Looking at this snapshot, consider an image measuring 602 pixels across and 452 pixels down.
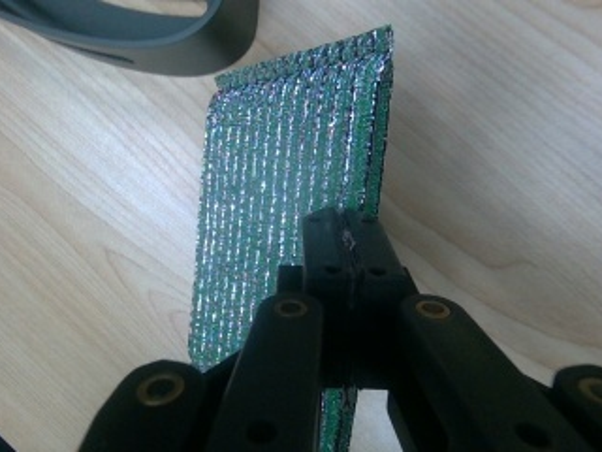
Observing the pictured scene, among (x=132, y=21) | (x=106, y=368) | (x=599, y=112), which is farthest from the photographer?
(x=106, y=368)

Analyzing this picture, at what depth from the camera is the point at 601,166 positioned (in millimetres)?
171

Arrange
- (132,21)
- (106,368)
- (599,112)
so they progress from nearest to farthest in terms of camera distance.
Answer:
(599,112) < (132,21) < (106,368)

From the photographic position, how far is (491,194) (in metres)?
0.18

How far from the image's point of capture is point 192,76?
0.19 m

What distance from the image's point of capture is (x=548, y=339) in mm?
181

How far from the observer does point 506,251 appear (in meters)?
0.18

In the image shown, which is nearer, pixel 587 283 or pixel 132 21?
pixel 587 283

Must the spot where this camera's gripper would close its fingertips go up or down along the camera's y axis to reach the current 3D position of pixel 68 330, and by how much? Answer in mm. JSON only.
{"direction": "down", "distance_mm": 50}

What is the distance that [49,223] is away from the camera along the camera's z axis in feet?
0.70

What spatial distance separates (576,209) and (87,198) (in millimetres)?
230

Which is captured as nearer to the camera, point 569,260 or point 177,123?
point 569,260

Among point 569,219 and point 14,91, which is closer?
point 569,219

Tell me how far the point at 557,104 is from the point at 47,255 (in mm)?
256

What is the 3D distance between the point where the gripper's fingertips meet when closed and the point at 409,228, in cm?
8.4

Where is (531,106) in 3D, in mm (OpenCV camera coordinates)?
(97, -50, 173)

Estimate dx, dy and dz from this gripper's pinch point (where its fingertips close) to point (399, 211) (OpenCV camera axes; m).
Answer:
(0.037, -0.013, 0.073)

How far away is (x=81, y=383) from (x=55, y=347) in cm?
2.4

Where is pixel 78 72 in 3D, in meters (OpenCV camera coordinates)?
(-0.112, -0.077, 0.203)

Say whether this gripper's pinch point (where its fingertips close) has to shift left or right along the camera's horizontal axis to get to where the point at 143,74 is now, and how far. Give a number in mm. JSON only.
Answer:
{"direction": "left", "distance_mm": 84}

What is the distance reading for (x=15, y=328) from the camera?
0.734ft

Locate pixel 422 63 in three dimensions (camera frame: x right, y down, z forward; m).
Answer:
(0.053, -0.071, 0.178)

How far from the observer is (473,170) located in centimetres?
17.8

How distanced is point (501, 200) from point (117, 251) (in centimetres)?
18.6

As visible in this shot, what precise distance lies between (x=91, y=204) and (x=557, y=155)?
0.723 ft

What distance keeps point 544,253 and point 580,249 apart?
0.047ft

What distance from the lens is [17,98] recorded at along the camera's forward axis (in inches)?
8.27
